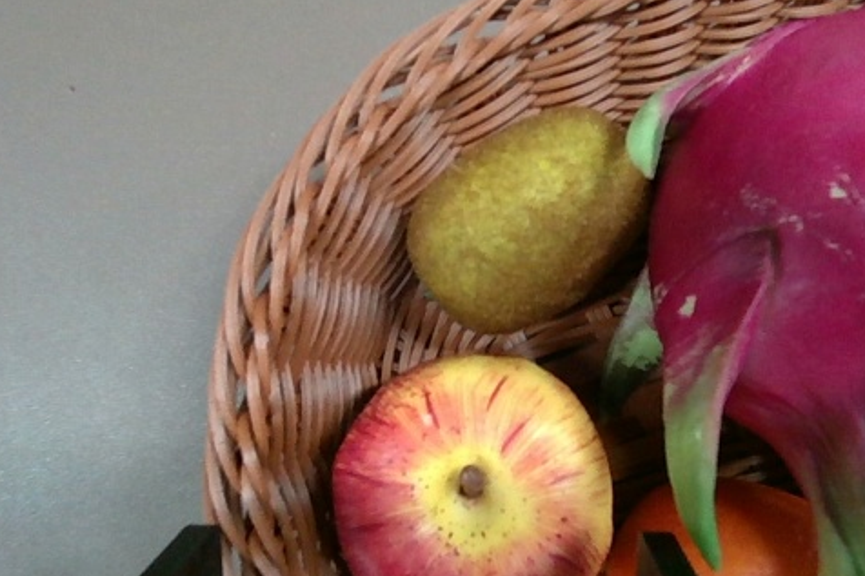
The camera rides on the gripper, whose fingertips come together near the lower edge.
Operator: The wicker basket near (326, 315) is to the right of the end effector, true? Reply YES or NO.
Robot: NO
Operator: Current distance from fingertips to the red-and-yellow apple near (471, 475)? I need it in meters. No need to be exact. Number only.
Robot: 0.03
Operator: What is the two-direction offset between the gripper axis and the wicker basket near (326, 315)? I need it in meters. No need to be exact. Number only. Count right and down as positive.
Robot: [-0.03, -0.06]
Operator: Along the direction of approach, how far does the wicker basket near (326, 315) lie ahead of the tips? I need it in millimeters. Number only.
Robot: 25
